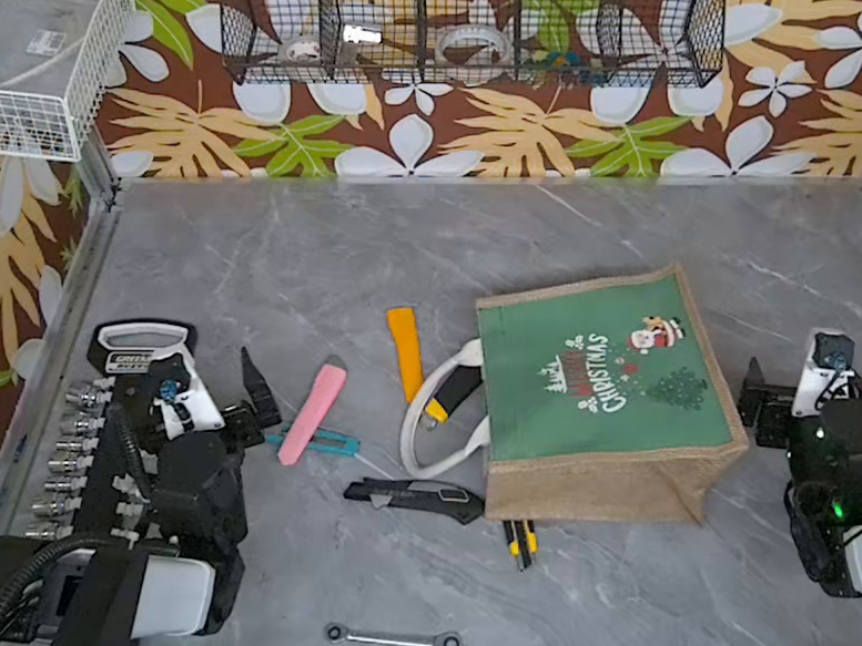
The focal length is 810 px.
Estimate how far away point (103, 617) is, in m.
0.47
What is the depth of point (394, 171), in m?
1.26
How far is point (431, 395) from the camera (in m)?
0.98
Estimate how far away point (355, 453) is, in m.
0.95
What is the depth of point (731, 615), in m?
0.84
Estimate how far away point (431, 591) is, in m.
0.85
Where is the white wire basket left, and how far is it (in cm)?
(4, 48), 86.5 cm
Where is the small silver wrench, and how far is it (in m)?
(450, 644), 0.819 m
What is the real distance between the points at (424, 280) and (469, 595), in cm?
42.2
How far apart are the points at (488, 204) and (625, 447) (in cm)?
50.6
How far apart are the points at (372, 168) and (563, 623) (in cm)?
70.4
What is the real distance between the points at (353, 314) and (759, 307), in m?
0.54
